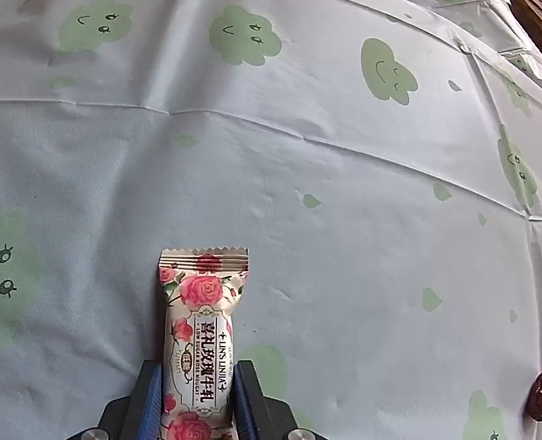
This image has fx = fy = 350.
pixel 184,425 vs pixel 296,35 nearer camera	pixel 184,425
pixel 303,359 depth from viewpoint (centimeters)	12.8
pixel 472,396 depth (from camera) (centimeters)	14.0
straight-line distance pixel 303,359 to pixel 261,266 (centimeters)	4.0
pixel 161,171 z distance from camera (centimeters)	14.6
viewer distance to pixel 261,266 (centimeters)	14.0
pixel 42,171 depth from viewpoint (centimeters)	13.2
